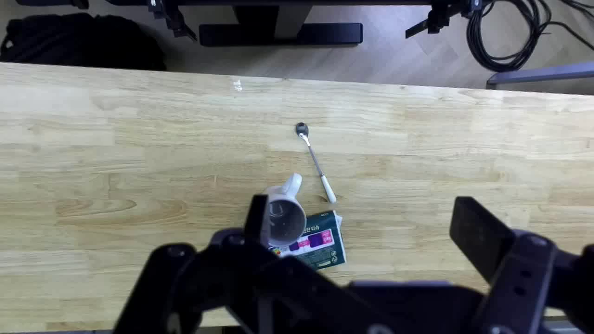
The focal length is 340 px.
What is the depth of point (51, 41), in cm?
101.5
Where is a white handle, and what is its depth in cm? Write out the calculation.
Pixel: (325, 180)
Edge pixels: (322, 175), (333, 203)
Size in the image = sqrt((333 - 322)**2 + (203 - 175)**2) = 30 px
Physical size ~ 6.1 cm
Distance from the camera = focal length * physical size / size in the image = 340 * 6.1 / 30 = 69.1 cm
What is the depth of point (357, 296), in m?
0.08
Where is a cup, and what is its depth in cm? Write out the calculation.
Pixel: (287, 218)
Edge pixels: (282, 185), (288, 244)
Size in the image = sqrt((288 - 282)**2 + (244 - 185)**2) = 59 px
Physical size ~ 10.6 cm
Distance from the camera = focal length * physical size / size in the image = 340 * 10.6 / 59 = 61.1 cm
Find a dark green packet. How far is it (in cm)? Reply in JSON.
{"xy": [318, 248], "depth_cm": 67.8}
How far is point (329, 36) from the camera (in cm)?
128.7
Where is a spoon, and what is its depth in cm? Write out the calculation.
Pixel: (302, 130)
Edge pixels: (298, 123), (336, 201)
Size in the image = sqrt((336 - 298)**2 + (201 - 123)**2) = 87 px
Physical size ~ 17.5 cm
Distance from the camera = focal length * physical size / size in the image = 340 * 17.5 / 87 = 68.4 cm
